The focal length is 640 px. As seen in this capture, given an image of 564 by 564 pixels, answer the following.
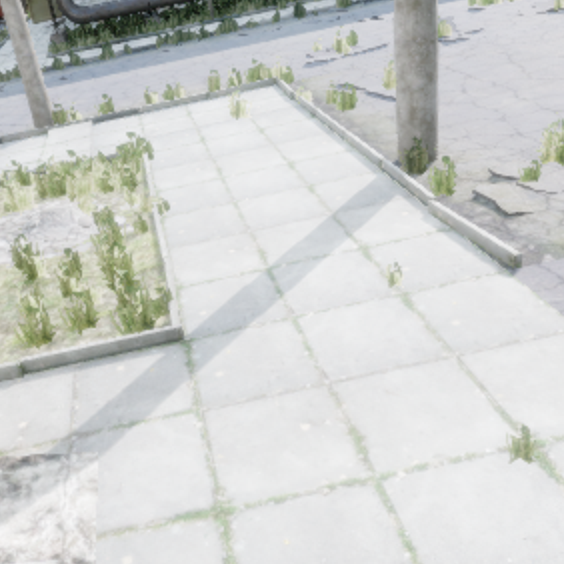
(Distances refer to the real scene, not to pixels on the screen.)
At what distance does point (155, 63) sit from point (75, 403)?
51.3 ft

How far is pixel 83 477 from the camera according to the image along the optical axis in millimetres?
4353

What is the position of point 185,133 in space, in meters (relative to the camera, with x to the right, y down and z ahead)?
(-1.86, -2.76, 11.66)

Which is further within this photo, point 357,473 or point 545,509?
point 357,473

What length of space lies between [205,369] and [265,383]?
560 millimetres

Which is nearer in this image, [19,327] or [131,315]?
[131,315]

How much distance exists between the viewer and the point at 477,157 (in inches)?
346

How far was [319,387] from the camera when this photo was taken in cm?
504

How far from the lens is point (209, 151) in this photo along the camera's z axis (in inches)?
414

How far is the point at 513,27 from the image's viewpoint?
1540cm

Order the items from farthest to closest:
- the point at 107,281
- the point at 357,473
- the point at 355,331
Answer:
1. the point at 107,281
2. the point at 355,331
3. the point at 357,473

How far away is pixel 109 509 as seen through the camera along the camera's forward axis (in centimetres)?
412

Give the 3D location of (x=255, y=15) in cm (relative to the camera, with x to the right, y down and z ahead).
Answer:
(-119, -1016, 2435)

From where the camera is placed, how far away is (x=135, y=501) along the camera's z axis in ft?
13.7

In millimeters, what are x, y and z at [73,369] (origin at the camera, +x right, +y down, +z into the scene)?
(-1899, 782, 5528)

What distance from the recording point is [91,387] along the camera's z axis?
5.27 metres

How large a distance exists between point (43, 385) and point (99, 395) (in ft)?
1.96

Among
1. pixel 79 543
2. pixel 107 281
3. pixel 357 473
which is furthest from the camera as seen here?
pixel 107 281

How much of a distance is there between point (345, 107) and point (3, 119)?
349 inches

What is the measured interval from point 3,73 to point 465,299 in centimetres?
2124

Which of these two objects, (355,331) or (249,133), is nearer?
(355,331)

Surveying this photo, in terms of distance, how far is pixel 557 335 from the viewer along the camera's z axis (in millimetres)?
5351

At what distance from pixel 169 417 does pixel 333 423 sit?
1.23m
